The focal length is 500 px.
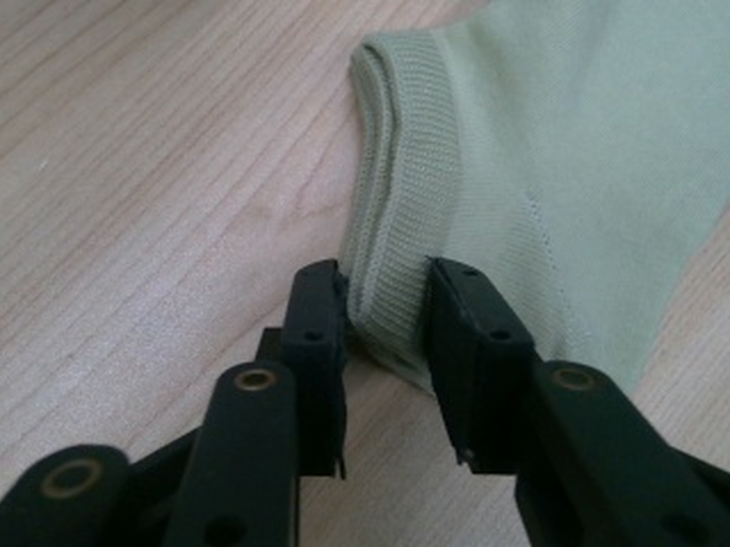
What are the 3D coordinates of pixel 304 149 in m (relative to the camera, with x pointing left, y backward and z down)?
(0.014, -0.117, -0.029)

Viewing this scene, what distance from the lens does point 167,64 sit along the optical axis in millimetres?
115

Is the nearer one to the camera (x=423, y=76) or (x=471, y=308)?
(x=471, y=308)

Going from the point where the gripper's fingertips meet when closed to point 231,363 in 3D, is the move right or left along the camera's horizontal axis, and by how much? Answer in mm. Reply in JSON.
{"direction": "left", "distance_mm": 32}

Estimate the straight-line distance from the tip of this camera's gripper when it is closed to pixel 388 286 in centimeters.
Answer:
2.2

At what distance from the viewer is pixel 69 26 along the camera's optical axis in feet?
0.369

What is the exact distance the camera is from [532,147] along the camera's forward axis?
0.345 feet

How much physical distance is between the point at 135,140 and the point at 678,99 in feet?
0.405

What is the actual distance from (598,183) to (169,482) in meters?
0.098

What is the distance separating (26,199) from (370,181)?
77 mm

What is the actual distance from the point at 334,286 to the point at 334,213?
0.032m

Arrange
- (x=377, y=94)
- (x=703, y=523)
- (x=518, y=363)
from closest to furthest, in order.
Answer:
(x=703, y=523) → (x=518, y=363) → (x=377, y=94)

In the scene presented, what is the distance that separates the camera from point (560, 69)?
0.348 feet

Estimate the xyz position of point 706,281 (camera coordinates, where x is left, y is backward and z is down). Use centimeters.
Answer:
(-8.5, -12.8, 0.2)

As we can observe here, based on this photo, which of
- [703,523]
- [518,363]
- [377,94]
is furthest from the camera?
[377,94]

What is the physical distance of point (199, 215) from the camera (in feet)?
0.365

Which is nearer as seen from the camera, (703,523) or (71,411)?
(703,523)

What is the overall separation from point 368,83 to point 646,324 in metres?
0.080

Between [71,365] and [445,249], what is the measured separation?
83 millimetres

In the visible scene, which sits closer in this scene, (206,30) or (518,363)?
(518,363)

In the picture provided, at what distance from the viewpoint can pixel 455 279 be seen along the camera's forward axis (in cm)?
8.7

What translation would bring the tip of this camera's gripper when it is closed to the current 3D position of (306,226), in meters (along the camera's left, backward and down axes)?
(0.016, -0.001, -0.018)

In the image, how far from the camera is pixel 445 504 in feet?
0.364

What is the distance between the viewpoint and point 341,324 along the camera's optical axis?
3.38 inches

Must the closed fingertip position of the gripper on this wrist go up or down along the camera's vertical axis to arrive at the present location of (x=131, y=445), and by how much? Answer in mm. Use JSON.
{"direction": "down", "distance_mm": 29}

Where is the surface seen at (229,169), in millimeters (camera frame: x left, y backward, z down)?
(32, -114, -24)

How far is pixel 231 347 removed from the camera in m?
0.108
